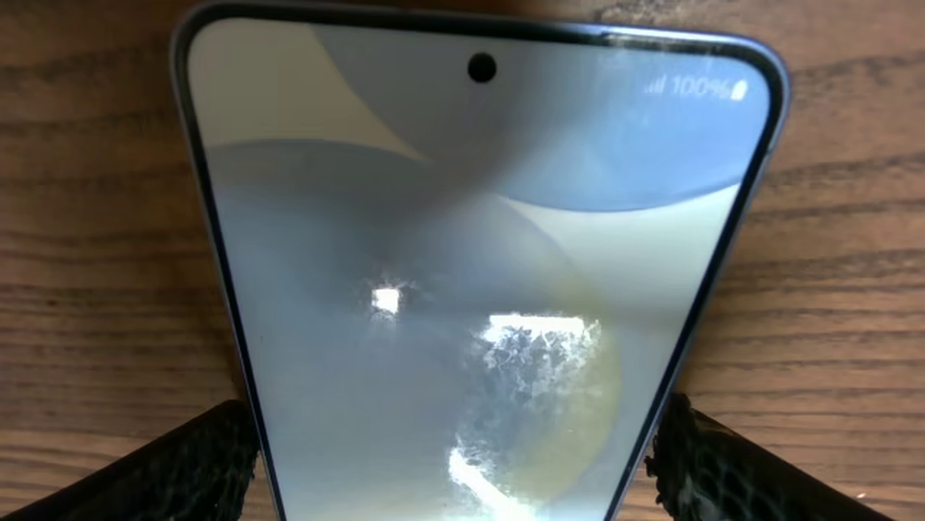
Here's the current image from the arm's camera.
What's the hand-relative offset to the phone at [477, 175]? Roughly is fine.
0 cm right, 5 cm up and 1 cm back to get there.
